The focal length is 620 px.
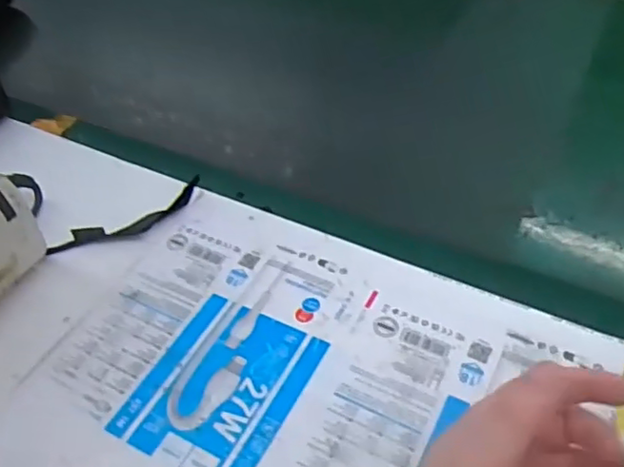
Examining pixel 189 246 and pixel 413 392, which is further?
pixel 189 246

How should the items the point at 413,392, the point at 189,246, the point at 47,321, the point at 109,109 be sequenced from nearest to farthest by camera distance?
the point at 413,392, the point at 47,321, the point at 189,246, the point at 109,109

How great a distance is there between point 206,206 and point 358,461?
0.822 ft

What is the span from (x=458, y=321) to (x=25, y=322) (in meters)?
0.310

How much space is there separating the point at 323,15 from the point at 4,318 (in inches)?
21.12

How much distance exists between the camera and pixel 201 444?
0.377 meters

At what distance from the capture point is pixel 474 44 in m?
0.784

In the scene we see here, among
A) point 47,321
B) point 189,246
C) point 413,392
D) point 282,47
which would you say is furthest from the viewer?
point 282,47

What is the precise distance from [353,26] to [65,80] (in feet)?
1.160

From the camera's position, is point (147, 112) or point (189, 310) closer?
point (189, 310)

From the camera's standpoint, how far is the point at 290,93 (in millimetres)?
716

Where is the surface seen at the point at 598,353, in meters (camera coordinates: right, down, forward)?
(0.185, 0.077, 0.407)

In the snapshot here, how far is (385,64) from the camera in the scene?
2.508 ft

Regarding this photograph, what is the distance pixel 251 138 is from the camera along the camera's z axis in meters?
0.663

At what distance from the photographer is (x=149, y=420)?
391mm

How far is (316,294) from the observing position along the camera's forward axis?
452 millimetres

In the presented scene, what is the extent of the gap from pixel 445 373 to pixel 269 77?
1.448ft

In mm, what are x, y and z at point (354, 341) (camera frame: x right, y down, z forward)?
(29, 73, 421)

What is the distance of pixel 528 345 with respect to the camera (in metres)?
0.416

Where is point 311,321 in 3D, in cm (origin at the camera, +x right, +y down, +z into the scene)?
(-0.1, 6.2, 43.8)

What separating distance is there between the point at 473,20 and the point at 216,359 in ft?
1.904

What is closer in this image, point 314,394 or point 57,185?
point 314,394

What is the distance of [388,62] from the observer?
0.765 metres
